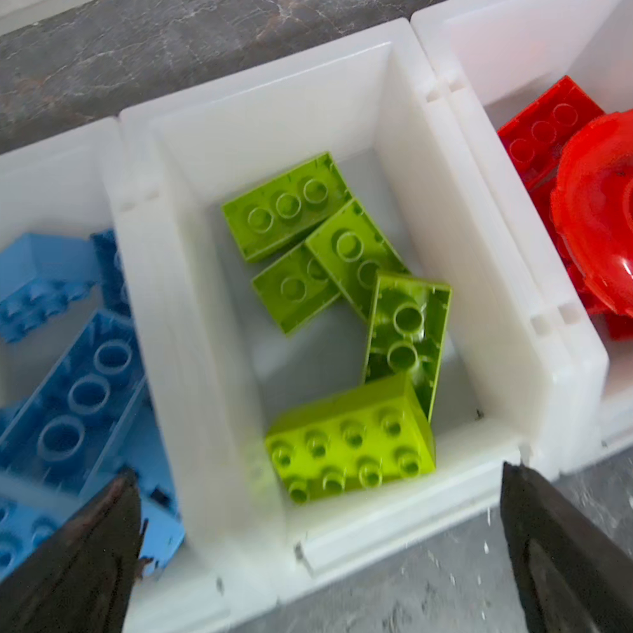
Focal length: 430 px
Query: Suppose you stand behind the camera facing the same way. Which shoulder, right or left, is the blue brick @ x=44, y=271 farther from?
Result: right
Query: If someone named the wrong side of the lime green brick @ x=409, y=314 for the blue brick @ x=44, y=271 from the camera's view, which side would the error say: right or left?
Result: right
